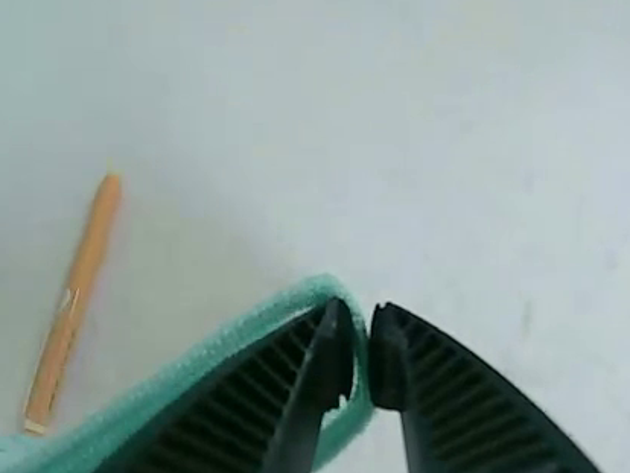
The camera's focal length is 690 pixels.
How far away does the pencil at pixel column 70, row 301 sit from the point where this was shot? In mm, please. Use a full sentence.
Looking through the camera, the pencil at pixel column 70, row 301 is about 344 mm away.
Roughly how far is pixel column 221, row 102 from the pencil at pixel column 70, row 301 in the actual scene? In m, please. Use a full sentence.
Pixel column 221, row 102 and the pencil at pixel column 70, row 301 sit about 0.127 m from each other.
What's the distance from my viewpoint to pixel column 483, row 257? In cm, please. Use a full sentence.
Pixel column 483, row 257 lies at roughly 33.7 cm from the camera.
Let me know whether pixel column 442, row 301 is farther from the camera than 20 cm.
yes
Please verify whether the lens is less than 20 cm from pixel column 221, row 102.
no
